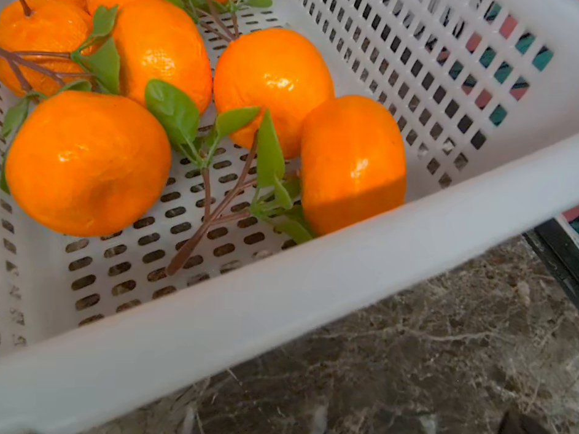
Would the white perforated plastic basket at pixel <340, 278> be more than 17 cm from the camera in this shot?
Nope
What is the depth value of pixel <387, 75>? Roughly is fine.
24 cm
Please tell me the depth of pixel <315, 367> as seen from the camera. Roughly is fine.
19 cm
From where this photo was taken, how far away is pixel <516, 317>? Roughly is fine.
21 cm
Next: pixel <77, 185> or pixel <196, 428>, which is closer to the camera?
Pixel <77, 185>
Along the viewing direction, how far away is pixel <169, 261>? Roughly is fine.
19 cm
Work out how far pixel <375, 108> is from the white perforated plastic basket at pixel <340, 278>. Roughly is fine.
10 cm
